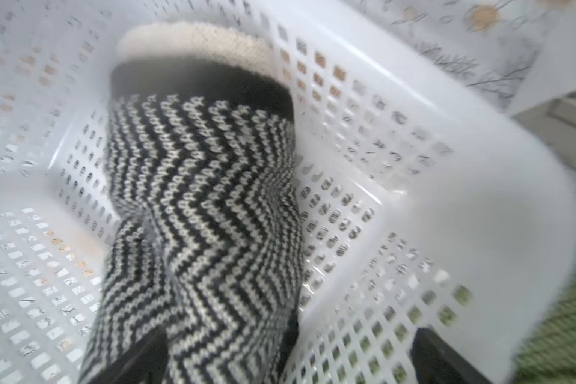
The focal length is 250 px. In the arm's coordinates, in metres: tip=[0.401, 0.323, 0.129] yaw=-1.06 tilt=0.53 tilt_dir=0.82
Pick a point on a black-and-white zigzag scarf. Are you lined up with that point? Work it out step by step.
Black-and-white zigzag scarf: pixel (177, 241)
Going straight down, the gripper lands at: (315, 271)
Error right in the picture ≈ -0.060 m
Error up in the picture ≈ 0.031 m
Picture right, in the arm's axes = (cos(yaw), sin(yaw)) = (cos(-1.06), sin(-1.06)) = (0.489, -0.872)
Picture up, in the arm's axes = (-sin(yaw), cos(yaw)) = (0.872, 0.489)
Move = error right × picture right + error up × picture up = -0.060 × (0.489, -0.872) + 0.031 × (0.872, 0.489) = (-0.002, 0.067) m
Target = tip + move = (0.401, 0.323) + (-0.002, 0.067) = (0.399, 0.390) m
Length of the move = √((-0.002)² + 0.067²) = 0.067 m
Lined up (within 0.02 m)? 0.067 ≥ 0.02, so no
